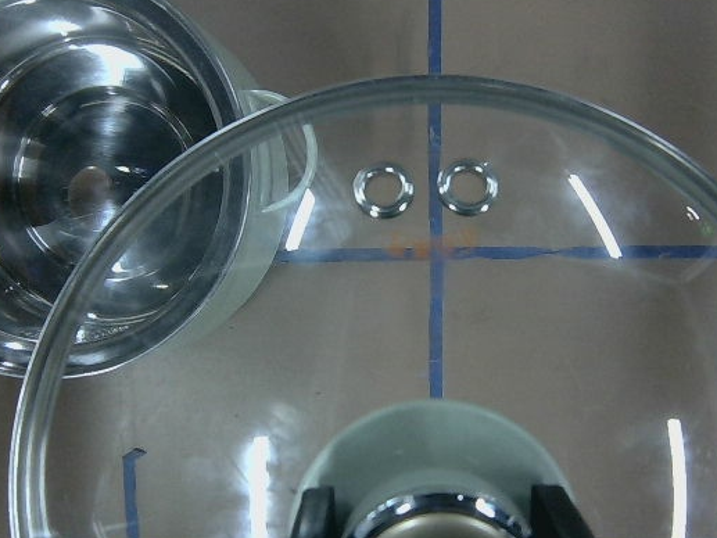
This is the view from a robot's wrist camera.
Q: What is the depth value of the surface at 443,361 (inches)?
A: 19.5 inches from the camera.
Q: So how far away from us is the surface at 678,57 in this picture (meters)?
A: 0.472 meters, roughly.
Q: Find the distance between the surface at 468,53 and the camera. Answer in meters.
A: Its depth is about 0.481 meters.
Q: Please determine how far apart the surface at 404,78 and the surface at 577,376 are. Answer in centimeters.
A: Close to 36.7 centimeters.
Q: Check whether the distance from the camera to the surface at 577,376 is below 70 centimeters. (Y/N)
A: Y.
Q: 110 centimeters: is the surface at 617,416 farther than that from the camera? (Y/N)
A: N.
